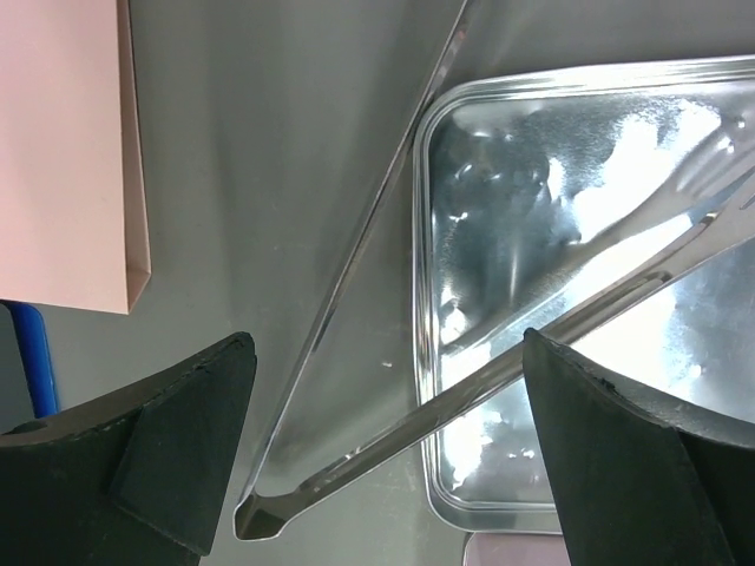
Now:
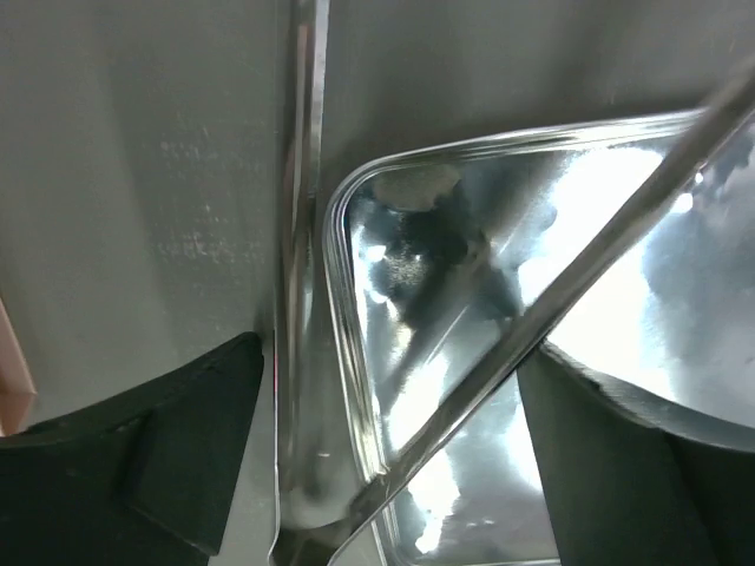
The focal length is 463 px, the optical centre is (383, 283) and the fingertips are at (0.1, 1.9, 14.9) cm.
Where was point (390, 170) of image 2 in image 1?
[474, 99]
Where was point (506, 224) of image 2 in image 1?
[568, 155]
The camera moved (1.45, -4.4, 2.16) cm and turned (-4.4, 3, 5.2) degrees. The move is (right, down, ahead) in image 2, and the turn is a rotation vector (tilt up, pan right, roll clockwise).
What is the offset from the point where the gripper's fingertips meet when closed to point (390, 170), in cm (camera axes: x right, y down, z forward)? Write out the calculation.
Same point in image 1: (474, 99)
Lens distortion: small
With the camera's turn undone = (474, 99) rotated by (4.4, -3, -5.2) degrees = (433, 51)
Shift in y = 51 - 170 = -119 px
Pixels from centre = 51 - 283 = -232 px
Depth = (focal length * move down - pixels from centre * move ahead) / shift = (463 * (-4.4) - (-232) * 2.16) / (-119) = (-2037.2 - (-501.12)) / (-119) = -1536.08 / (-119) = 12.9 cm
Right of the camera = (x - centre x) * depth / focal length = (390 - 383) * 12.9 / 463 = 0.2 cm
Down from the camera = (y - centre y) * depth / focal length = (170 - 283) * 12.9 / 463 = -3.1 cm
From the fingertips = (right, down, depth) - fingertips = (0.2, -3.1, 12.9) - (0.1, 1.9, 14.9) = (0.1, -5.0, -2.0) cm
Between the fingers? no
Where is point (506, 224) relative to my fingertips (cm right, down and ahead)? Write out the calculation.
Same point in image 1: (568, 155)
Lens distortion: small
With the camera's turn undone = (568, 155) rotated by (4.4, -3, -5.2) degrees = (531, 103)
Shift in y = 103 - 224 = -121 px
Pixels from centre = 103 - 283 = -180 px
Depth = (focal length * move down - pixels from centre * move ahead) / shift = (463 * (-4.4) - (-180) * 2.16) / (-121) = (-2037.2 - (-388.8)) / (-121) = -1648.4 / (-121) = 13.6 cm
Right of the camera = (x - centre x) * depth / focal length = (506 - 383) * 13.6 / 463 = 3.6 cm
Down from the camera = (y - centre y) * depth / focal length = (224 - 283) * 13.6 / 463 = -1.7 cm
From the fingertips = (right, down, depth) - fingertips = (3.6, -1.7, 13.6) - (0.1, 1.9, 14.9) = (3.5, -3.6, -1.3) cm
Between the fingers? no
